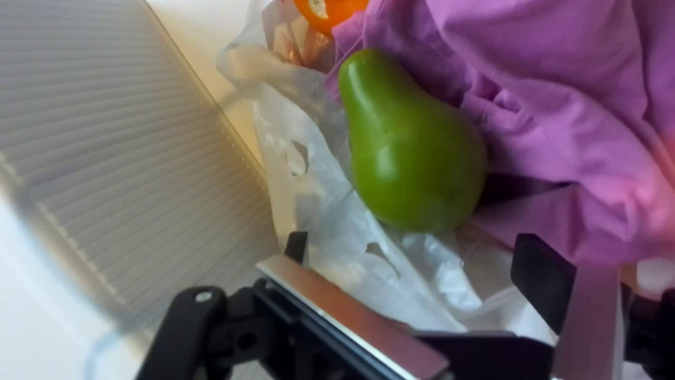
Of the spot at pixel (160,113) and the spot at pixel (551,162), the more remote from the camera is the spot at pixel (160,113).
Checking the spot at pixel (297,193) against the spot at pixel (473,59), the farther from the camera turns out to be the spot at pixel (297,193).
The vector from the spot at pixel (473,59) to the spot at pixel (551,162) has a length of 6.0 centimetres.
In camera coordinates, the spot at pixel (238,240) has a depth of 23.7 centimetres.
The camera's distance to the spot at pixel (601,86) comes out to 15.6 centimetres.
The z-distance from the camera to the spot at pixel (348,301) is 9.6 centimetres.
